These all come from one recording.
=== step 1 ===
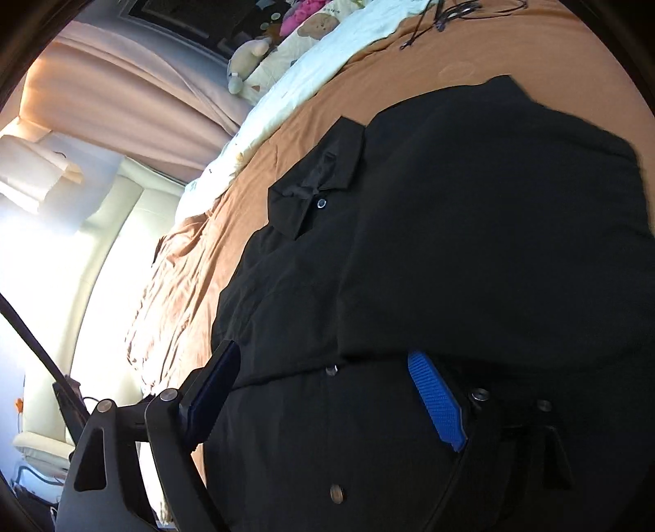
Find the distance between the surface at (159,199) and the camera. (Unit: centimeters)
130.9 cm

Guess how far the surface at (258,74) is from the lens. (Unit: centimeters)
92.6 cm

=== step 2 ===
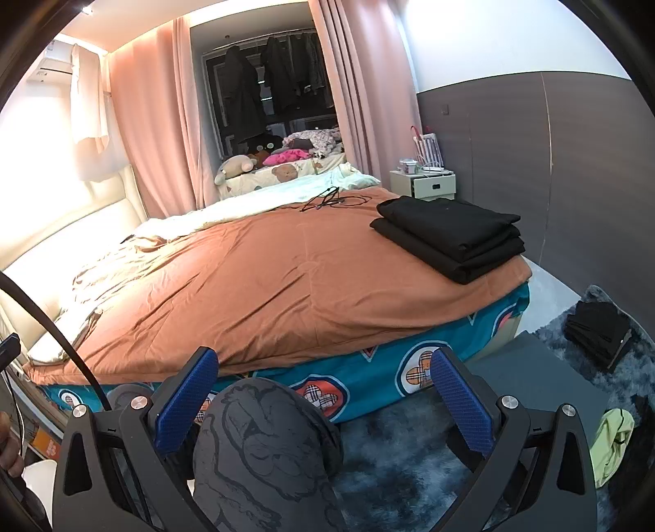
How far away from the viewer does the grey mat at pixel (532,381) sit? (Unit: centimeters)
46.2 cm

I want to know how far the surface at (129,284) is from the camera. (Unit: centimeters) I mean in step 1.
99.5 cm

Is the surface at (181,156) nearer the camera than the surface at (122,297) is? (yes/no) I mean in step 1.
no

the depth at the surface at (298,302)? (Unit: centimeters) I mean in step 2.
52.3 cm

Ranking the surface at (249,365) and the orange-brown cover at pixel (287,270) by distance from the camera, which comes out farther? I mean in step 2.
the orange-brown cover at pixel (287,270)

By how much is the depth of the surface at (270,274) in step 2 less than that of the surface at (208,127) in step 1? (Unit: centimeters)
39.0 cm

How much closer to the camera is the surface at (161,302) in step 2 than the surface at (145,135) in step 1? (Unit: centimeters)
40.0 cm

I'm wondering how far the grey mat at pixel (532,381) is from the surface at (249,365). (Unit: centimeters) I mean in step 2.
70.1 cm

